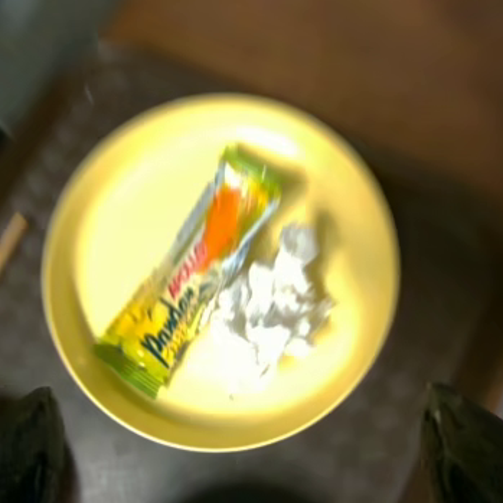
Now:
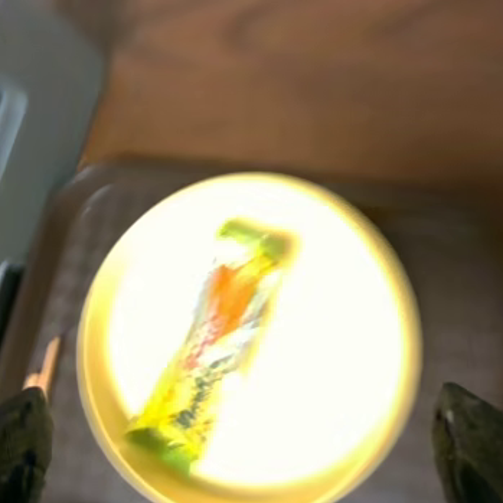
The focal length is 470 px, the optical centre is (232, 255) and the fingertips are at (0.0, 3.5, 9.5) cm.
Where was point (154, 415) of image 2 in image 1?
[122, 333]
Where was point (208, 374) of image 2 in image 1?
[183, 301]
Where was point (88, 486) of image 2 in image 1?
[22, 375]
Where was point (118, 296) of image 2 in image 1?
[104, 194]
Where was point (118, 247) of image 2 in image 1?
[117, 138]
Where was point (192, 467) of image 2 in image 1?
[158, 393]
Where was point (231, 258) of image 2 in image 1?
[229, 183]
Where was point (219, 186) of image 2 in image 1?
[235, 104]
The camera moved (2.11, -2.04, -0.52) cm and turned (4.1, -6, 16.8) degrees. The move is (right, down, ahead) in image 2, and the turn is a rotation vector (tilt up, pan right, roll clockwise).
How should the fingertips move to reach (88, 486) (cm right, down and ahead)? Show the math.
Match in image 1: (22, 375)
Lens distortion: small
Corrected for the turn = (22, 375) rotated by (-4.1, 6, -16.8) degrees = (121, 455)
Shift in x = 121 − 88 = 33 px
Pixels from centre = 121 − 232 = -111 px
Depth = (focal length × move right − pixels from centre × move ahead) / shift = (470 × 2.11 − (-111) × (-0.52)) / 33 = (991.7 − 57.72) / 33 = 933.98 / 33 = 28.3 cm
Right of the camera = (x − centre x) × depth / focal length = (88 − 232) × 28.3 / 470 = -8.7 cm
Down from the camera = (y − centre y) × depth / focal length = (486 − 255) × 28.3 / 470 = 13.9 cm
From the fingertips = (right, down, depth) − fingertips = (-8.7, 13.9, 28.3) − (0.0, 3.5, 9.5) = (-8.7, 10.4, 18.8) cm
Between the fingers? no
